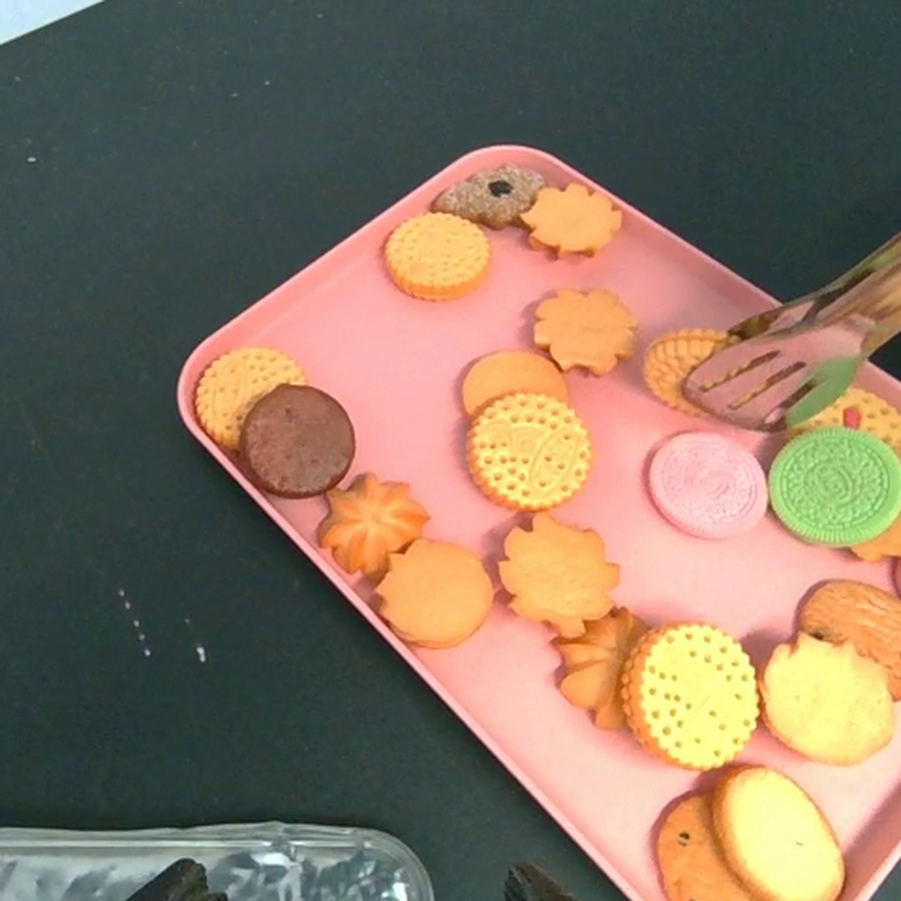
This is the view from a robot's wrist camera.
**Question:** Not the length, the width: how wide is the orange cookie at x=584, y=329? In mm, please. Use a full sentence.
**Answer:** The span of the orange cookie at x=584, y=329 from edge to edge is 41 mm.

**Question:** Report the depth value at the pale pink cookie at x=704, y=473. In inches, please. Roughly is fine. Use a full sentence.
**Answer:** The z-distance from the camera to the pale pink cookie at x=704, y=473 is 12 in.

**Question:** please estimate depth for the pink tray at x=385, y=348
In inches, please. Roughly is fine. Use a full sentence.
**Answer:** Looking through the camera, the pink tray at x=385, y=348 is about 14 in away.

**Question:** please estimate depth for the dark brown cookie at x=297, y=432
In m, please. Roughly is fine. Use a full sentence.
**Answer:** The camera is separated from the dark brown cookie at x=297, y=432 by 0.31 m.

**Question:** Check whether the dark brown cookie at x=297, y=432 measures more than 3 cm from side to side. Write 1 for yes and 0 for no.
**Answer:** 1

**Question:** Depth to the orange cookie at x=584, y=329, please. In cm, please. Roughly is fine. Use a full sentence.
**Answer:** In camera coordinates, the orange cookie at x=584, y=329 has a depth of 34 cm.

